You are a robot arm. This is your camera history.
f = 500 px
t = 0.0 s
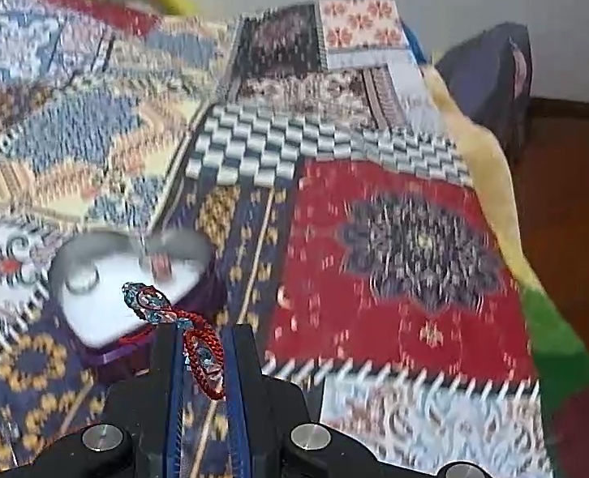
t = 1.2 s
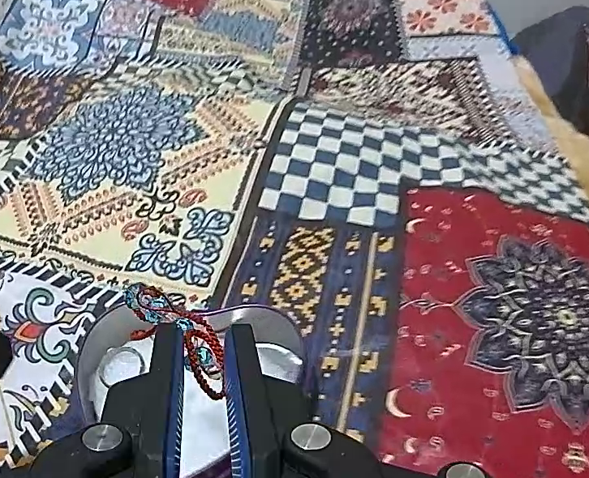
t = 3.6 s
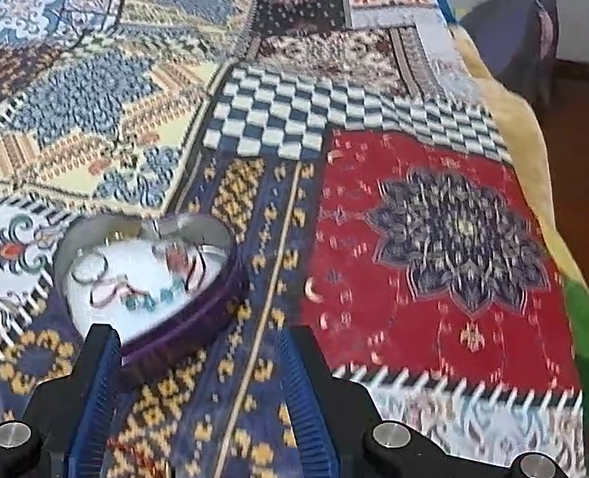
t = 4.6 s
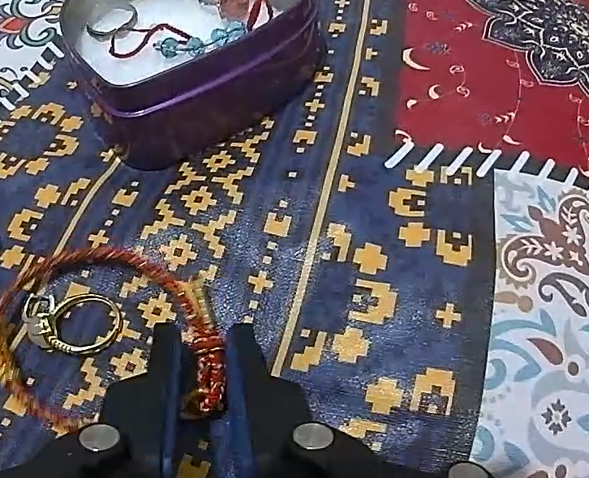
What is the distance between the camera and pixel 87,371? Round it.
approx. 0.12 m
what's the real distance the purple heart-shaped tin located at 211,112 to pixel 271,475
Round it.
approx. 0.11 m
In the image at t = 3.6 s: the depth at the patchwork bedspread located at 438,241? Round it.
approx. 0.28 m
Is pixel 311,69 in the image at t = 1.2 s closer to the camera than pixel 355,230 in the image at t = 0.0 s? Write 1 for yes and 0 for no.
0
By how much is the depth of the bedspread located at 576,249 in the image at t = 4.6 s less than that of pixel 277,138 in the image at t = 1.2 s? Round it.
0.20 m
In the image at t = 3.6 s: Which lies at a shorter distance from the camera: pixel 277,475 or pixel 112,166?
pixel 277,475
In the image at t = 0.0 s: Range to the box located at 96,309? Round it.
approx. 0.26 m
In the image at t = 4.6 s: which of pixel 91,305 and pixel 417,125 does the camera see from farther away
pixel 417,125
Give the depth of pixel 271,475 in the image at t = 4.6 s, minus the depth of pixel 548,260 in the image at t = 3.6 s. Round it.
-0.21 m
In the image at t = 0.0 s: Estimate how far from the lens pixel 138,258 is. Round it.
approx. 0.29 m
